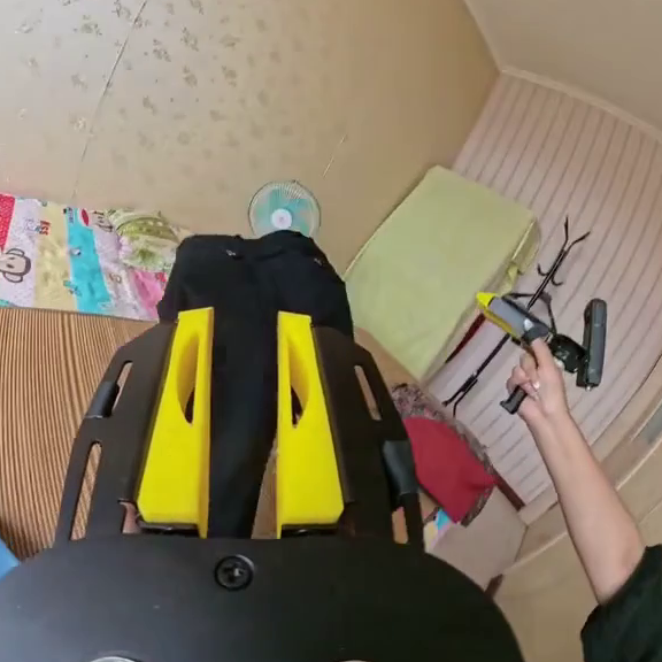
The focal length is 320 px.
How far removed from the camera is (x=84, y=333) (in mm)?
637

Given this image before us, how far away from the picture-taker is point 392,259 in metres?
2.572

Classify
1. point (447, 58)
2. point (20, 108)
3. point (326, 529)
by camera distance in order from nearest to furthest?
point (326, 529), point (20, 108), point (447, 58)

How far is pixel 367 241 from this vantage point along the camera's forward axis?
266.7 cm

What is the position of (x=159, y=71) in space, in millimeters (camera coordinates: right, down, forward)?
(-681, -1151, 999)

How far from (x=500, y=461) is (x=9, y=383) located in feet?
10.588

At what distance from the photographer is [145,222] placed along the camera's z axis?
1.211 metres

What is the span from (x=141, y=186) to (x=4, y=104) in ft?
2.536

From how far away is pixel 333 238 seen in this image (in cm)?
237.8

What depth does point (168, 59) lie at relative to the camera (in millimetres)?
986

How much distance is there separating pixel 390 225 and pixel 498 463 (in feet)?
7.339

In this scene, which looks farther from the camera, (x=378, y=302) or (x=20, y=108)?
(x=378, y=302)

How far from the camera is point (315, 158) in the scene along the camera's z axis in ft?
6.040

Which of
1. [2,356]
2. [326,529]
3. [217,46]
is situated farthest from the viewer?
[217,46]

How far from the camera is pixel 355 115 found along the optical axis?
181.6cm

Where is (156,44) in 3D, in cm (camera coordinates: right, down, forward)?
(-66.0, -124.5, 90.9)

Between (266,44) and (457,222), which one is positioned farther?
(457,222)

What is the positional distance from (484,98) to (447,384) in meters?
2.648

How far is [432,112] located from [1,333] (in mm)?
2918

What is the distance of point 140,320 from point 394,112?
85.03 inches

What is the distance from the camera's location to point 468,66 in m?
2.118

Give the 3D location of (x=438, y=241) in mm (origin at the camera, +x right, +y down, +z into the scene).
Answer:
(840, -660, 2405)
